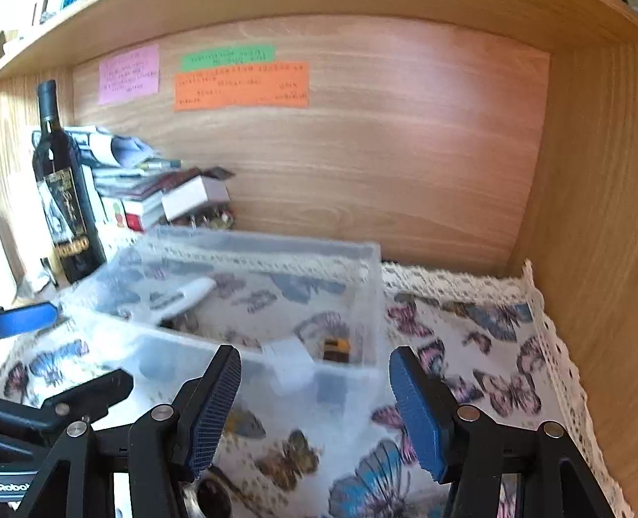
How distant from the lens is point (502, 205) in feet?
1.181

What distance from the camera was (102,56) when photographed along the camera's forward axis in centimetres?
34.0

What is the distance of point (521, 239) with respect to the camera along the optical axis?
357mm

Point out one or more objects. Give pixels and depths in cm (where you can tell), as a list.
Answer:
- clear plastic box [242, 317]
- butterfly cloth [471, 347]: 26.7 cm
- wine bottle [65, 187]: 27.9 cm

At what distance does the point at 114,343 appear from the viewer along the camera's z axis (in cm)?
20.4

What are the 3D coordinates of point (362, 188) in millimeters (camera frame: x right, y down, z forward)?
(57, -94, 398)

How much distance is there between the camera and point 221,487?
14.9 cm

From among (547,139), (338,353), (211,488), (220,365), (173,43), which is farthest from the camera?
(173,43)

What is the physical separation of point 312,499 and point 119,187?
0.398 metres

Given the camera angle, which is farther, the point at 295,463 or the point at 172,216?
the point at 172,216

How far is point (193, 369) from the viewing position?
192 millimetres

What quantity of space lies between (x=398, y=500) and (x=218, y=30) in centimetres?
52.9

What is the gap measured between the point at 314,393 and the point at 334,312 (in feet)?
0.444

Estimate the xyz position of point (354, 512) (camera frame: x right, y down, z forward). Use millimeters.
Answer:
(23, 155, 141)

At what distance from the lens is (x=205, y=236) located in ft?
1.089

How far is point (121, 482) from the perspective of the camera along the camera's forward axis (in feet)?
0.438

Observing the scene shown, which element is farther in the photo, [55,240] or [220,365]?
[55,240]

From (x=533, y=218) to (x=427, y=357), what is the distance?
0.239 metres
